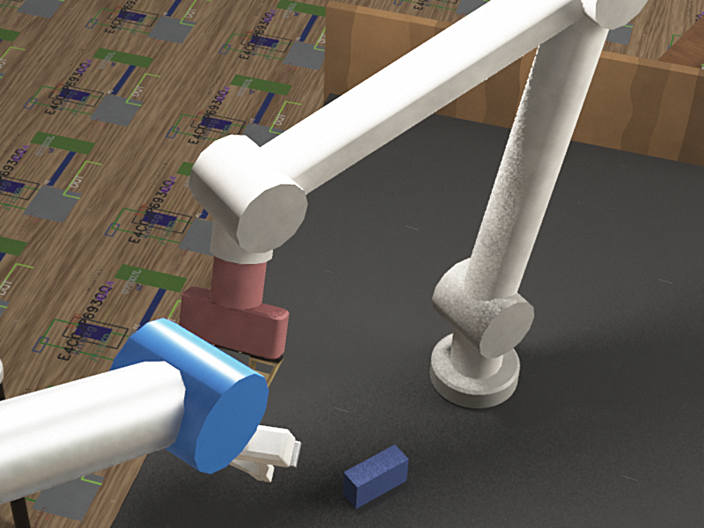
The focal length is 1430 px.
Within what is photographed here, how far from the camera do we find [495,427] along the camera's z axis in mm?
1915

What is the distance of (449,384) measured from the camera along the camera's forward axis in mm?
1925

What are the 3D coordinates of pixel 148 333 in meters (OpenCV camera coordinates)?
(-0.166, 0.056, 1.164)

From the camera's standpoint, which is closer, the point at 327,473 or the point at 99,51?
the point at 327,473

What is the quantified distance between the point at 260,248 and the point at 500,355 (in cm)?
45.0

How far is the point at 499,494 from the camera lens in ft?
6.012

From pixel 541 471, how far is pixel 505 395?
0.410 ft

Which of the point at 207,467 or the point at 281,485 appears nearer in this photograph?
the point at 207,467

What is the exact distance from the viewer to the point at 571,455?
188.4 centimetres

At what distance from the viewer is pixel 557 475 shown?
185.8cm

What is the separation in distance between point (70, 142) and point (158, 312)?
652 millimetres

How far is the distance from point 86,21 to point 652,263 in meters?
2.223

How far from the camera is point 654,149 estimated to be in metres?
2.349

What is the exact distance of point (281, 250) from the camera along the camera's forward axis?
85.01 inches

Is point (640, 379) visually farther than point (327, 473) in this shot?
Yes

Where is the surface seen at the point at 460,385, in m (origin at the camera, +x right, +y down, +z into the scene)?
(0.146, 0.163, 1.922)

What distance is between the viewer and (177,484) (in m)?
1.827

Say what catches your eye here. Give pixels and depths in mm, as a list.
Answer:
- block (375, 476): 1791 mm
